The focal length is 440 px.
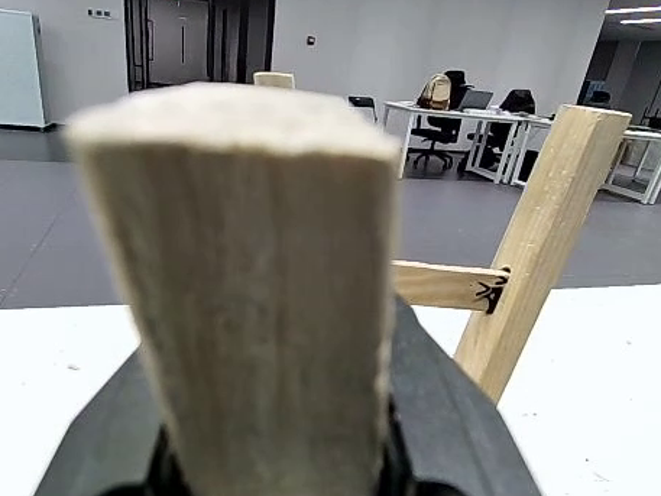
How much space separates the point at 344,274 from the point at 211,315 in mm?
15

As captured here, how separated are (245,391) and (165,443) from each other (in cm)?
1.5

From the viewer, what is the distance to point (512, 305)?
209mm

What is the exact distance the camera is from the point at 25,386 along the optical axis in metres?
0.272

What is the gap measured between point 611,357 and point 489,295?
0.952 feet

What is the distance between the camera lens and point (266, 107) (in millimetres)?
51

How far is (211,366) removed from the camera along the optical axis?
0.050 m

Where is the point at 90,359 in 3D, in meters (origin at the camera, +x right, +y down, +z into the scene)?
(-0.173, 0.081, 0.305)

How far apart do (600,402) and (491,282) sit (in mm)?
230

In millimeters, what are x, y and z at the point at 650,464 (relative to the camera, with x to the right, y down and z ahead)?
(217, 148, 300)

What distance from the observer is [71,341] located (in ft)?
1.045

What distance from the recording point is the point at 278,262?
45 mm

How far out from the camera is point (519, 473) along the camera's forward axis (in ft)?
0.178

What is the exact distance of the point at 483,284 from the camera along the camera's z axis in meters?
0.207

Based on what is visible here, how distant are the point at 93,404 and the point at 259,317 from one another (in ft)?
0.108

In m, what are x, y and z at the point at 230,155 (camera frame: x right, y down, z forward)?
(-0.009, -0.009, 0.041)

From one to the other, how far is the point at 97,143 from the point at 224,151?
1.2 centimetres

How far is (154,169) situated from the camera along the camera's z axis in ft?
0.135
